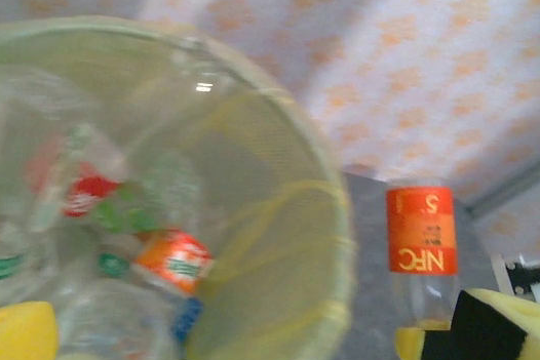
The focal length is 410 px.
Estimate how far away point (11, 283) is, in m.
0.283
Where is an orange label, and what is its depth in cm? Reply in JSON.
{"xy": [420, 211], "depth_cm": 35.1}
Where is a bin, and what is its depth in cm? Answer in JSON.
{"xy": [271, 325], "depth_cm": 28.5}
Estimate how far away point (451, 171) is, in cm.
81.3
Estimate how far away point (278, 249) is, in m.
0.334
